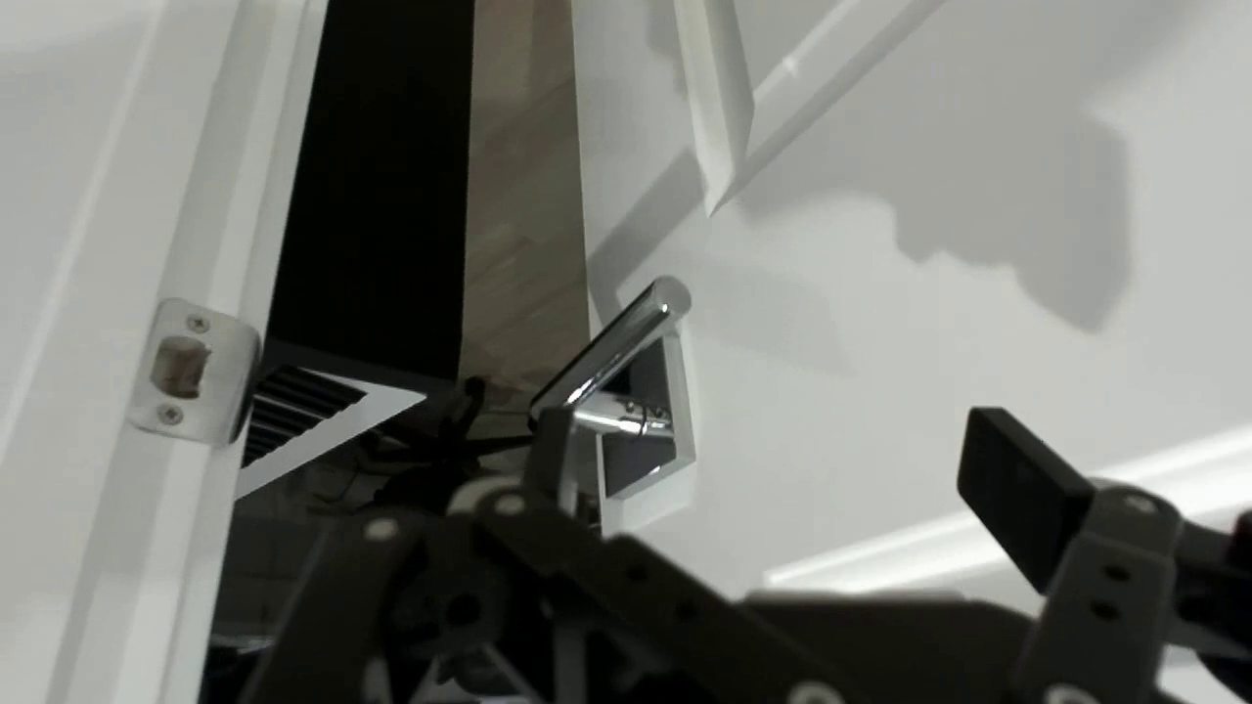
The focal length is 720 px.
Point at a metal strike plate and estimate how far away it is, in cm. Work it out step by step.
Location: (201, 353)
Edges: (179, 437), (215, 312)
Apparent size = sqrt((215 - 179)^2 + (437 - 312)^2) = 130 px
Actual size: about 5.6 cm
Depth = focal length * actual size / apparent size = 720 * 5.6 / 130 = 31.0 cm
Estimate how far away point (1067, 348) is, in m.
0.192
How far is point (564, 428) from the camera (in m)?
0.145
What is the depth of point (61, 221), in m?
0.270
